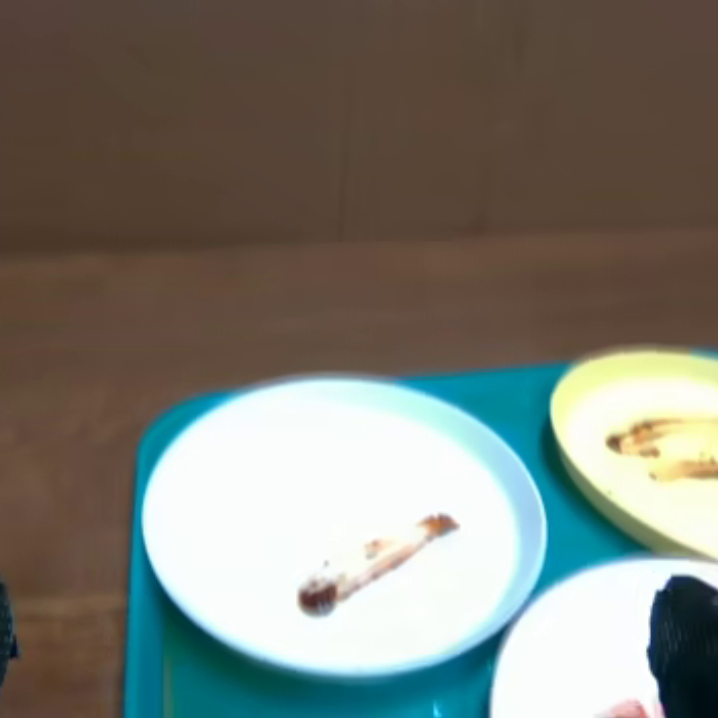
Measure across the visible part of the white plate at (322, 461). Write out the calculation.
Actual span ~ 18.2 cm
Edge pixels: (144, 526), (545, 526)
Span in pixels = 545 - 144 = 401 px
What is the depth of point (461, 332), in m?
0.491
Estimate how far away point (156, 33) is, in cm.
50.2
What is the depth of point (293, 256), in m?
0.593
